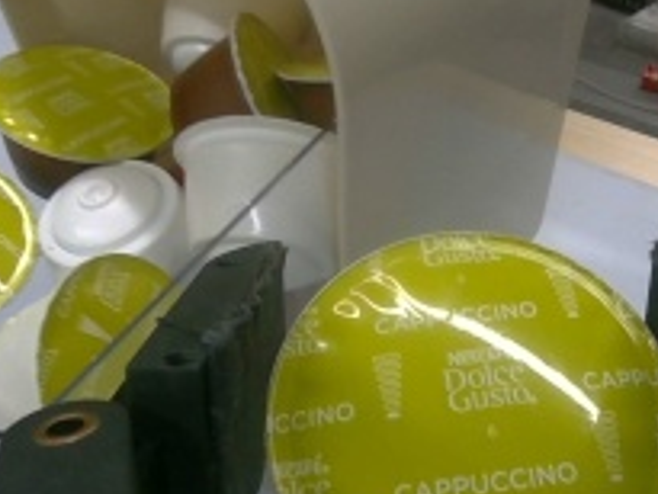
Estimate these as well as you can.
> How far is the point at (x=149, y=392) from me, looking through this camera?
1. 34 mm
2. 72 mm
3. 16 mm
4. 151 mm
2
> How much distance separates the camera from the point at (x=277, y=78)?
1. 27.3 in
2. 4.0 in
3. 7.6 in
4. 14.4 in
3
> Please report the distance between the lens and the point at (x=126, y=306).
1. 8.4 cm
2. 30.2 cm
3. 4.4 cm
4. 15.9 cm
4
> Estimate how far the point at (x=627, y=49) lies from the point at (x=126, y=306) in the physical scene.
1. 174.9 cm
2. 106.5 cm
1
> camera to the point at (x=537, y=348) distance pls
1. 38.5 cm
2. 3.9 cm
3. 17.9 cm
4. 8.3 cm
4
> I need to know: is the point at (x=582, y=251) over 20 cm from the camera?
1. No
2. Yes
2
